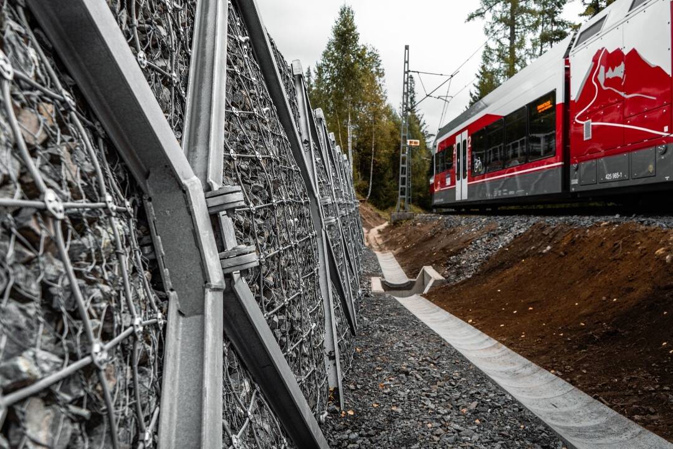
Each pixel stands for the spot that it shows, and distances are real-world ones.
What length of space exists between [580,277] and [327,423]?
17.6ft

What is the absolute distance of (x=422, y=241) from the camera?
57.2ft

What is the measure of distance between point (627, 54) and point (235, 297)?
8.46m

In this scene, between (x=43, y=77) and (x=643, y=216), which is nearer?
(x=43, y=77)

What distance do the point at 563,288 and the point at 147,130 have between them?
7.05 m

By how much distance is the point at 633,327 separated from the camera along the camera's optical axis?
195 inches

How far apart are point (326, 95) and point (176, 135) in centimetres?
4446

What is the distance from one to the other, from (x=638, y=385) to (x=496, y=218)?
373 inches

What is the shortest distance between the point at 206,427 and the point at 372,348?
13.8 feet

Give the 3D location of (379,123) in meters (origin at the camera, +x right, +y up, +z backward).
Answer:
(4.73, 11.00, -49.78)

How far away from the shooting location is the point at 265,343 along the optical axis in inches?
74.1

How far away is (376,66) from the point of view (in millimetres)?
48156

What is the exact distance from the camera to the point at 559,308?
6426mm

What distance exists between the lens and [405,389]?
408 cm

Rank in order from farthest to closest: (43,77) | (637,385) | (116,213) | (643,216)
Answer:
(643,216), (637,385), (116,213), (43,77)

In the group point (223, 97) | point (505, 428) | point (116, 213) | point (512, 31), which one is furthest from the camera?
point (512, 31)

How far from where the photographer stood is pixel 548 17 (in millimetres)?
29984

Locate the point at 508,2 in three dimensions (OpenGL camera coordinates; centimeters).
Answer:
(1100, 1419, -2917)

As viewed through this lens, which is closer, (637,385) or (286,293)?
(286,293)

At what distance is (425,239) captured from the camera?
17.3 m

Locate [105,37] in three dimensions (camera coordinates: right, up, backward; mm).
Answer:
(-603, 487, -1189)

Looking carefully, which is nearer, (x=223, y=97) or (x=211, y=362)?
(x=211, y=362)

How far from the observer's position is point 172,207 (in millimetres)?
1486
